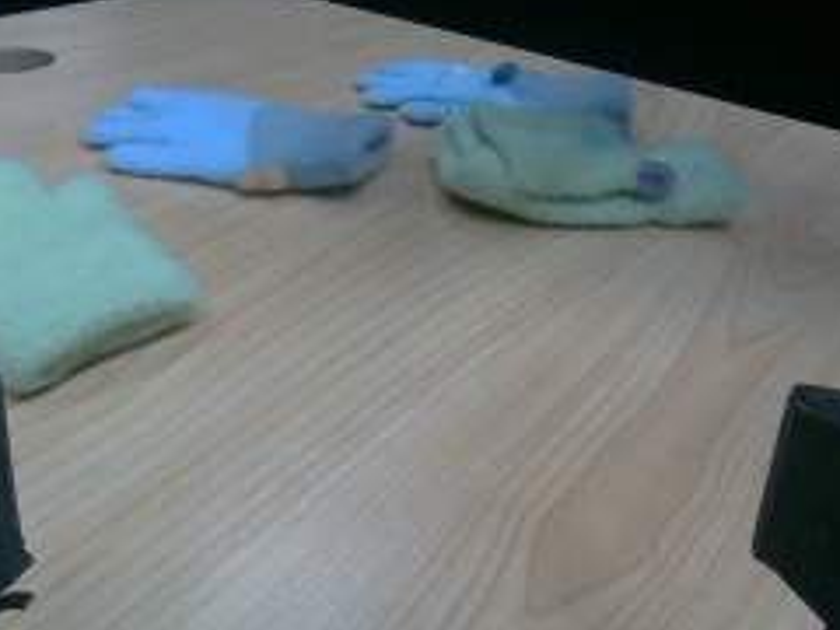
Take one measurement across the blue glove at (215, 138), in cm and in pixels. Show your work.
Real span ≈ 12.4 cm
Edge pixels: (97, 122), (381, 162)
Apparent span = √((381 - 97)² + (162 - 122)²) = 287 px
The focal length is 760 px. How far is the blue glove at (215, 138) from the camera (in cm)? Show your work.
Depth = focal length × real span / apparent span = 760 × 12.4 / 287 = 32.8 cm
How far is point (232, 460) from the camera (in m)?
0.180
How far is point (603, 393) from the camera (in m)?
0.208
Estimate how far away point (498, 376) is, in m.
0.212
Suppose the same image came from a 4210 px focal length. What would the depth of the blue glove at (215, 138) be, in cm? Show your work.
Depth = focal length × real span / apparent span = 4210 × 12.4 / 287 = 181.9 cm
